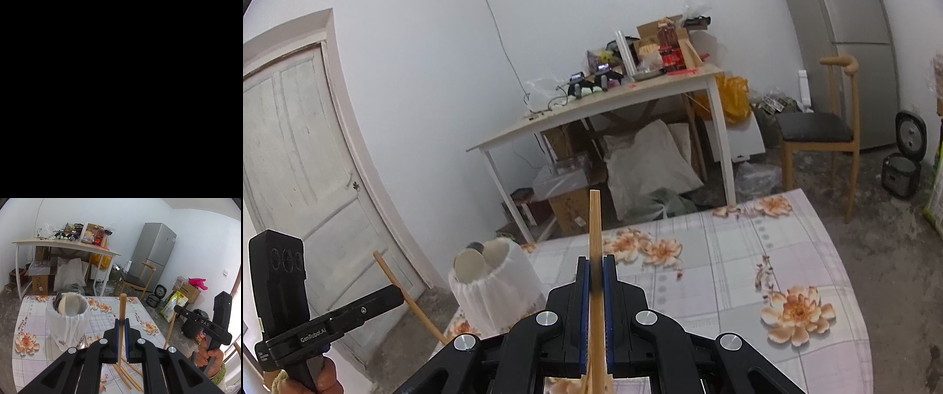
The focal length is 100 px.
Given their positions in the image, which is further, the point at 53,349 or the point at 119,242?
the point at 119,242

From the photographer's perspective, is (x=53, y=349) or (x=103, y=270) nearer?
(x=53, y=349)

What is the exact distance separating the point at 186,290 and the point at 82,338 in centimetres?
172.5

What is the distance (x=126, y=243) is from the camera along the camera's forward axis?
2101 mm

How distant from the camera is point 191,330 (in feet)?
4.143

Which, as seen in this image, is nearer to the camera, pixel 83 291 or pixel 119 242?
pixel 83 291

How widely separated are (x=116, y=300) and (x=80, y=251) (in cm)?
149.2

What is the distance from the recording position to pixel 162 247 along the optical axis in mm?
1787

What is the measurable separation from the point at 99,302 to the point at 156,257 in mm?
1812

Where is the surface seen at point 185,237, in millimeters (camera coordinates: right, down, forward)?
(1496, -1340, 1626)

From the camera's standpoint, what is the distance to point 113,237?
6.317 feet

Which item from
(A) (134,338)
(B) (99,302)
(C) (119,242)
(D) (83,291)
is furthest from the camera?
(C) (119,242)

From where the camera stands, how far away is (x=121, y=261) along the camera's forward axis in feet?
7.544

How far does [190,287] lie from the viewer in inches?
53.98

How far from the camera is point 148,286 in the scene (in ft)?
7.400

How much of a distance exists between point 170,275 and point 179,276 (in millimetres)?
472

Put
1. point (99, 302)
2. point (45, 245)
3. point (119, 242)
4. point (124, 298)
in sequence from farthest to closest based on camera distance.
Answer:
1. point (119, 242)
2. point (45, 245)
3. point (99, 302)
4. point (124, 298)

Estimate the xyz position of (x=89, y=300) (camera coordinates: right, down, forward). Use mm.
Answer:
(-169, 23, 525)

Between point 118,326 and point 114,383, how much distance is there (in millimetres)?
254

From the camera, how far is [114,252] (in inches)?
35.94

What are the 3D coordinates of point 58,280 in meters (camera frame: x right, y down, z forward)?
(-0.827, -0.207, 1.127)

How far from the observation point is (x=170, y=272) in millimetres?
2060

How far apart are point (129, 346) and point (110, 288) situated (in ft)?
5.462
